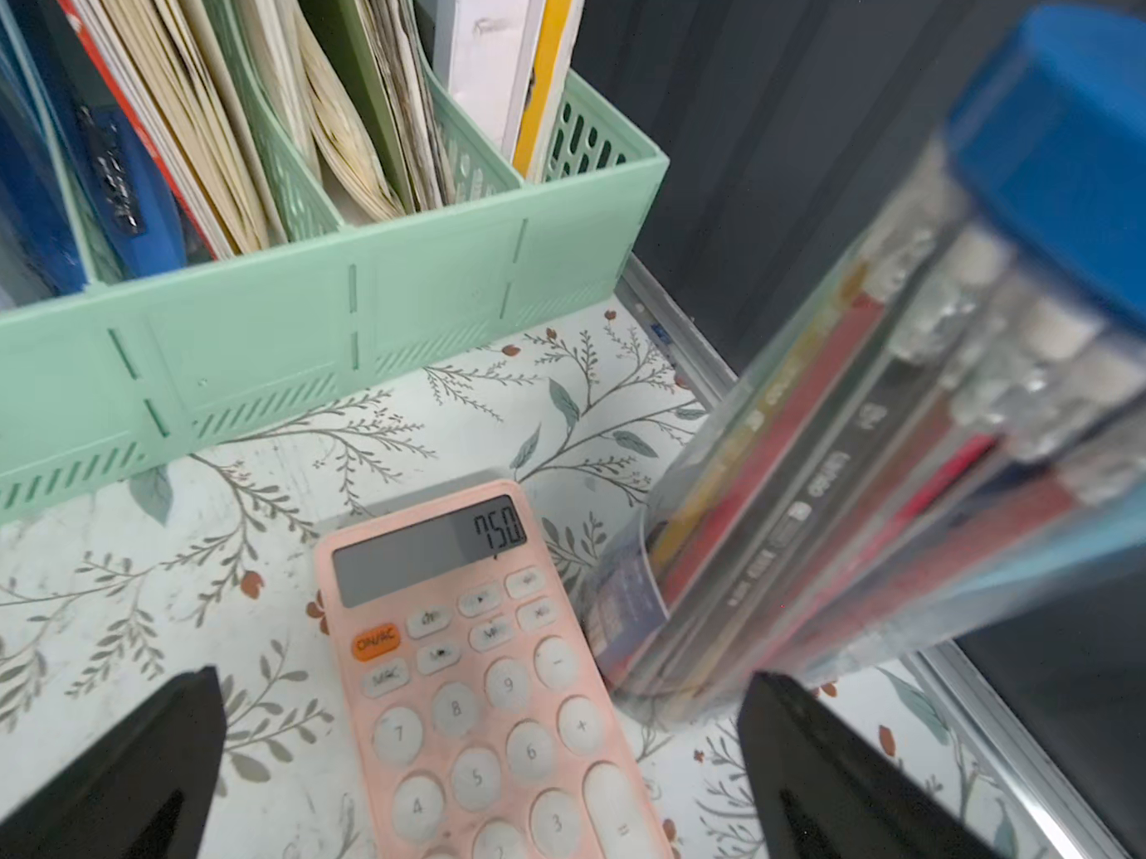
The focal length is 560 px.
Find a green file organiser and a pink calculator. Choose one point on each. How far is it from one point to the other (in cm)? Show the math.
Green file organiser: at (198, 380), depth ≈ 21.6 cm
Pink calculator: at (474, 674), depth ≈ 20.3 cm
Gap across the image ≈ 14.6 cm
Depth gap = 21.6 − 20.3 = 1.3 cm
Total distance = √(gap across the image² + depth gap²) = √(14.6² + 1.3²) = 14.7 cm
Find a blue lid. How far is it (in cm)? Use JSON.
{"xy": [1128, 181], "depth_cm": 6.3}
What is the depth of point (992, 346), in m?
0.077
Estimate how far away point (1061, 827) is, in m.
0.225
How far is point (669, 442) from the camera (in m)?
0.298
